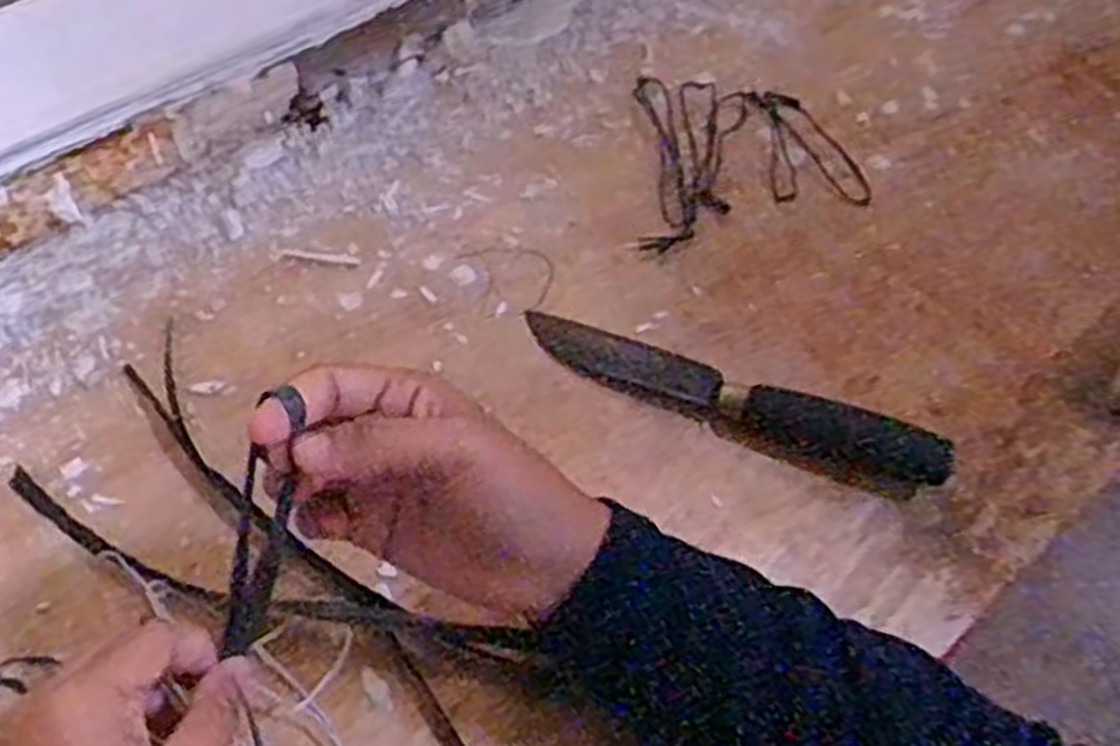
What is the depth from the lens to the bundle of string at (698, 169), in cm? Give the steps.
Edge pixels: (655, 188), (872, 189)
True size across the view ≈ 13.4 cm
Size in the image = √((872 − 655)² + (189 − 188)²) = 217 px
Focal length ≈ 1050 px
Depth = focal length × true size ÷ size in the image = 1050 × 13.4 ÷ 217 = 64.8 cm
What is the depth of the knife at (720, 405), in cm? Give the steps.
Edge pixels: (538, 346), (952, 475)
True size across the view ≈ 22.0 cm
Size in the image = √((952 − 538)² + (475 − 346)²) = 434 px
Depth = focal length × true size ÷ size in the image = 1050 × 22.0 ÷ 434 = 53.2 cm
